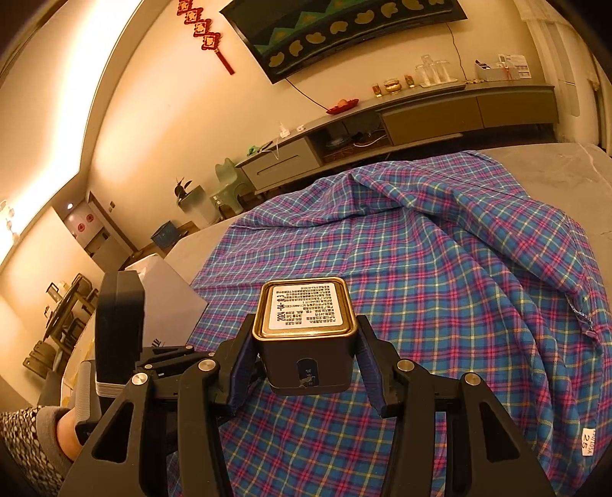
Looking at this photo, what's the depth of the gold tin at <306, 337>? Tell me briefly.
Answer:
Looks like 0.096 m.
Which of the surface at <310, 295> and the surface at <196, 148> is at the greater distance from the camera? Tell me briefly.
Answer:
The surface at <196, 148>, by depth.
Is it the case that the surface at <375, 98> is closer to the camera than the surface at <446, 163>? True or false?
Answer:
False
Distance of the surface at <500, 249> from the lens? Tell me briefly.
Answer:
0.143 m.
Which is closer to where the photo was taken from, the surface at <451, 106> or the surface at <106, 242>? Tell me briefly.
Answer:
Looks like the surface at <451, 106>.
Distance of the surface at <500, 249> relative to the gold tin at <306, 337>? Tell me briefly.
Answer:
~0.171 m
